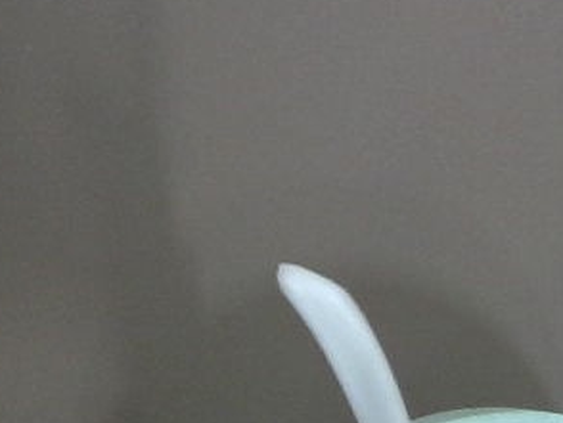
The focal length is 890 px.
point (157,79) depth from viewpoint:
240 mm
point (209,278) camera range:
243 mm
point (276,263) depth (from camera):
245 mm
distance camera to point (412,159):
249 mm
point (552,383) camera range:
256 mm
